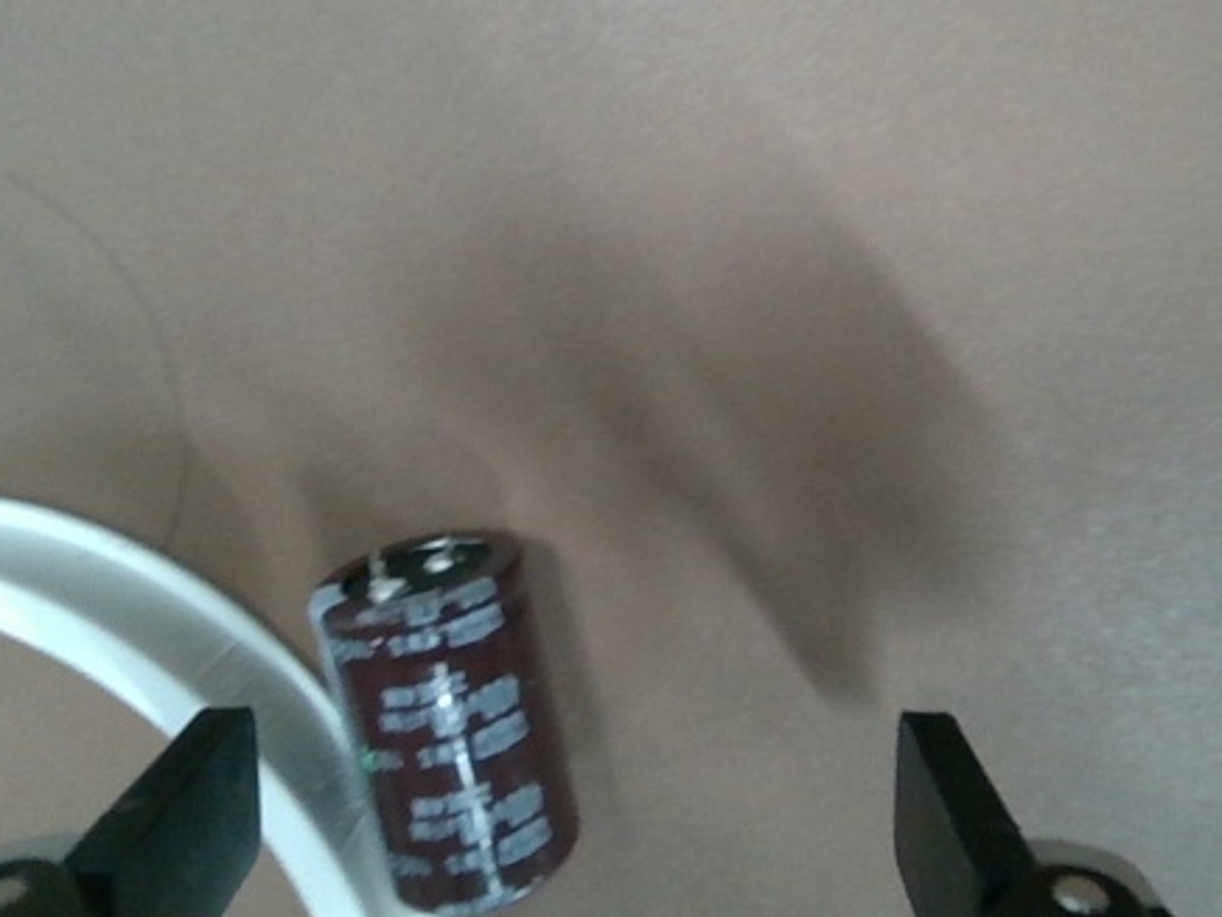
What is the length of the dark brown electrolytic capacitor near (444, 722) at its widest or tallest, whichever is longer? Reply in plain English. Approximately 5.3 centimetres.
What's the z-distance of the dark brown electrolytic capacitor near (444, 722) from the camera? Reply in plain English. It's 14.2 centimetres away.
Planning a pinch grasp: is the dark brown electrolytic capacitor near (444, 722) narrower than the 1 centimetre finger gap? No
